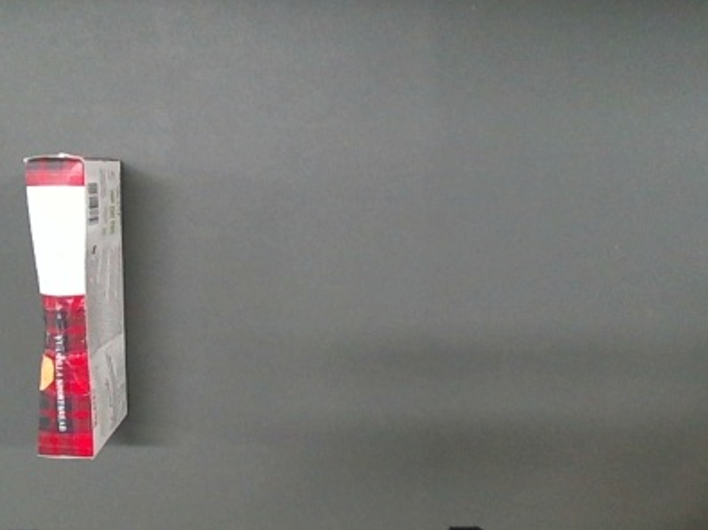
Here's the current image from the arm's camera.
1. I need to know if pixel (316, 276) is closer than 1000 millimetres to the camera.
yes
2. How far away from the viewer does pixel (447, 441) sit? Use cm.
57.0 centimetres
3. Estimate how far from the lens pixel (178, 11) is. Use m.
0.505 metres
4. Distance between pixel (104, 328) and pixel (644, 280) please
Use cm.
41.1 centimetres
